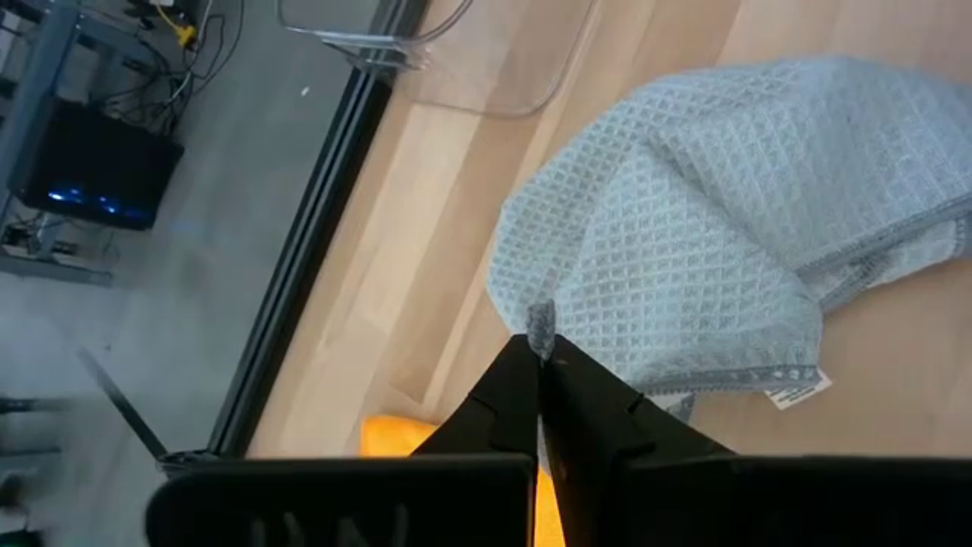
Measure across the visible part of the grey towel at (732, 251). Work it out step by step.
Actual size ≈ 14.1 cm
Edge pixels: (722, 67), (741, 389)
Size in pixels = √((741 - 722)² + (389 - 67)²) = 323 px
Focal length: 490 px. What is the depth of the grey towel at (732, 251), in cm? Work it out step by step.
Distance from the camera = focal length × actual size / size in pixels = 490 × 14.1 / 323 = 21.4 cm
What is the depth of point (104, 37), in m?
2.492
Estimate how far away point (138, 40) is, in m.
2.617
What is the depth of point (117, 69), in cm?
258.6
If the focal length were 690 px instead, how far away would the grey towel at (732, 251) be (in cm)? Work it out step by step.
Distance from the camera = focal length × actual size / size in pixels = 690 × 14.1 / 323 = 30.1 cm
